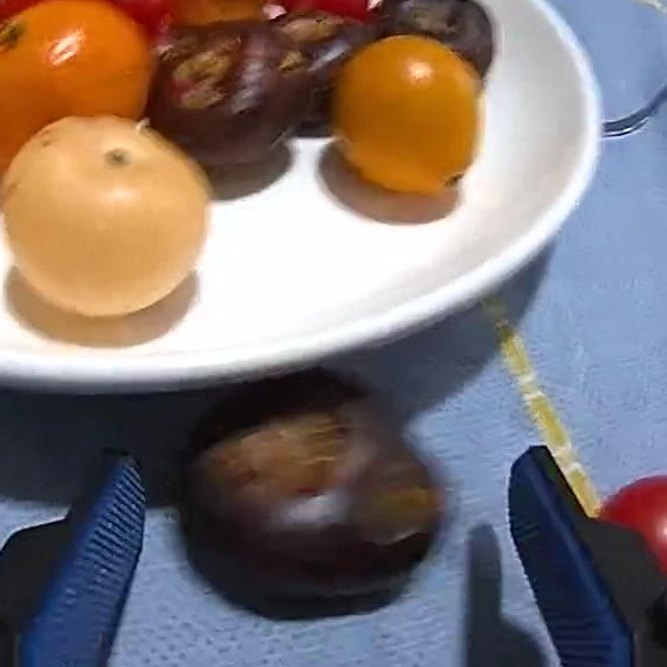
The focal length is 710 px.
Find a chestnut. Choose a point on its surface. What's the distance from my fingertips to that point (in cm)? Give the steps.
Where the fingertips would meet: pixel (322, 471), depth ≈ 13.1 cm
Chestnut: pixel (306, 496), depth ≈ 11.2 cm
Forward = object depth - fingertip depth = 11.2 - 13.1 = -1.9 cm
Right of the fingertips ≈ -0.3 cm
Down from the fingertips ≈ -0.1 cm
Total distance = √(forward² + right² + down²) = √((-1.9)² + (-0.3)² + (-0.1)²) = 1.9 cm
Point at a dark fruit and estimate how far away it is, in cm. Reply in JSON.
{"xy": [222, 96], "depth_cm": 16.0}
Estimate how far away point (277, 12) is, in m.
0.213
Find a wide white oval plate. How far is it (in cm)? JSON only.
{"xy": [299, 278], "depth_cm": 15.8}
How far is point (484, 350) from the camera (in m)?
0.164
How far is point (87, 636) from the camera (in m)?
0.084
